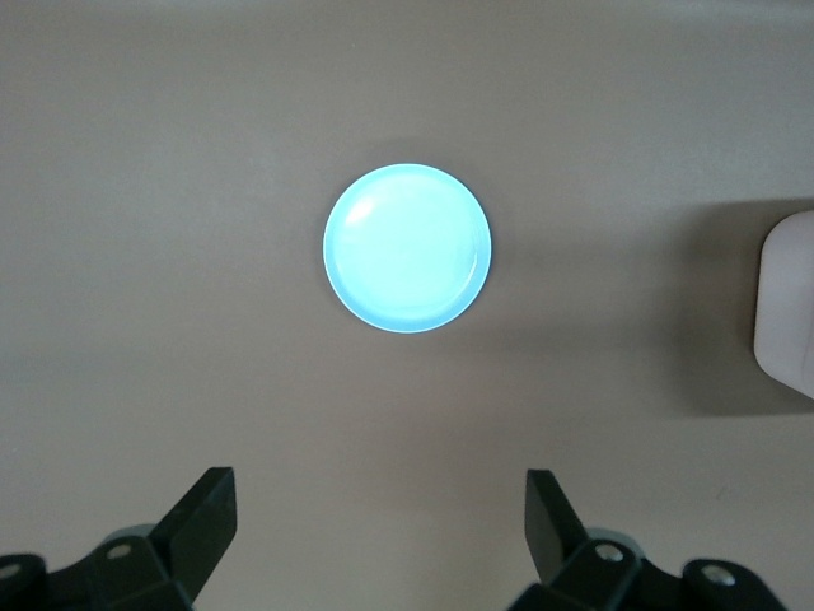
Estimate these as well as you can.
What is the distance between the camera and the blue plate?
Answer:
roughly 21.9 inches
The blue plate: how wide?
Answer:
roughly 7.3 inches
